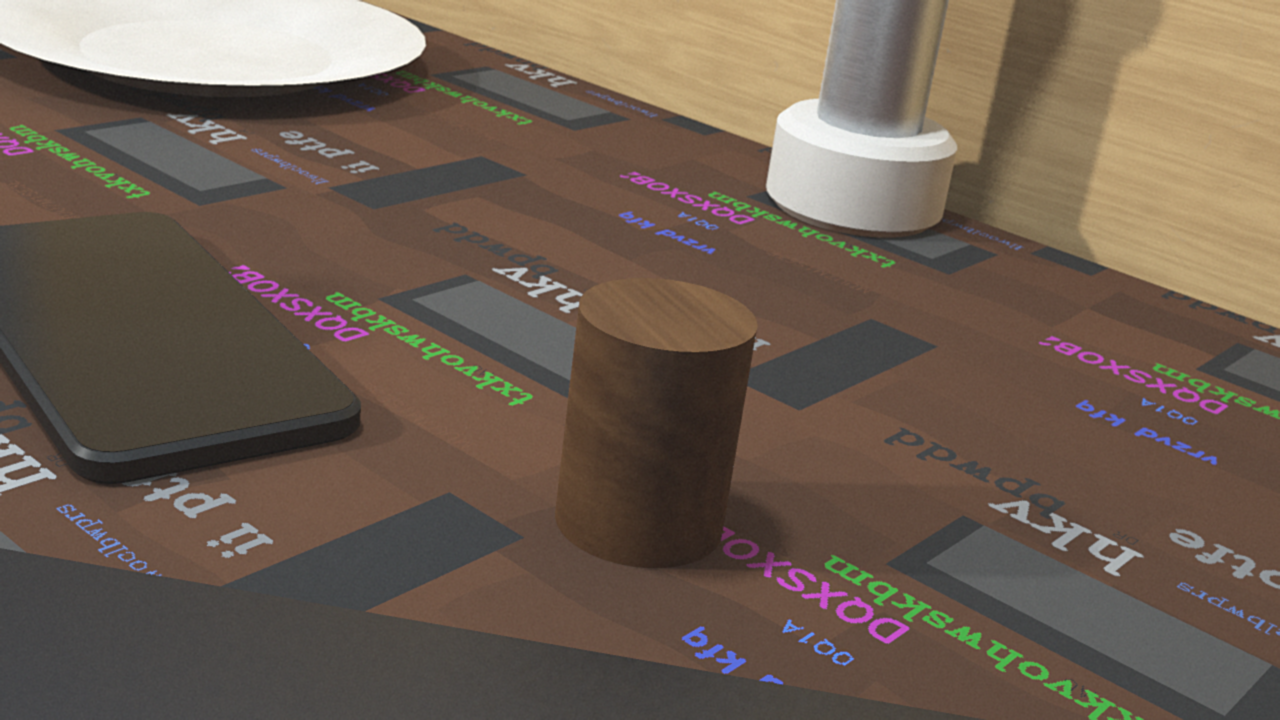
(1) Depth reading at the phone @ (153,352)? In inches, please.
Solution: Depth: 15.4 inches.
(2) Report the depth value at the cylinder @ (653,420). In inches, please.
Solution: About 12.9 inches from the camera.
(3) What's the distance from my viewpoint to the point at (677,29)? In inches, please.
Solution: Roughly 28.1 inches from the viewpoint.
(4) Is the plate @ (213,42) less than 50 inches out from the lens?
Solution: Yes.
